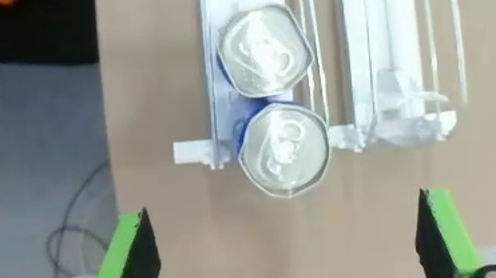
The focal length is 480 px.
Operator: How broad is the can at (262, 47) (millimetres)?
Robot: Roughly 47 mm
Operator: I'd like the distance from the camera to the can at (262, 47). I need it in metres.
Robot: Roughly 0.257 m
